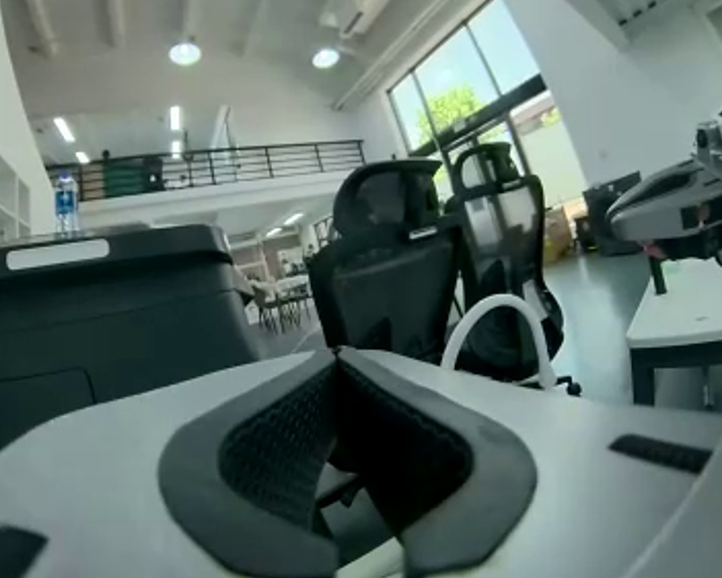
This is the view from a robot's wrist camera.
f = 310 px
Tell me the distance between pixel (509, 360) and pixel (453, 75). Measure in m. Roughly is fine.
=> 5.5
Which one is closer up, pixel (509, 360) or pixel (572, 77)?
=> pixel (509, 360)
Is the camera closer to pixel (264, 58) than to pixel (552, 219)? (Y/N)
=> N
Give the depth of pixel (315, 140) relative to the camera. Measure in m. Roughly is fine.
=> 5.6
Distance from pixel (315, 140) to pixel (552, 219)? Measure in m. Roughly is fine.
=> 4.5
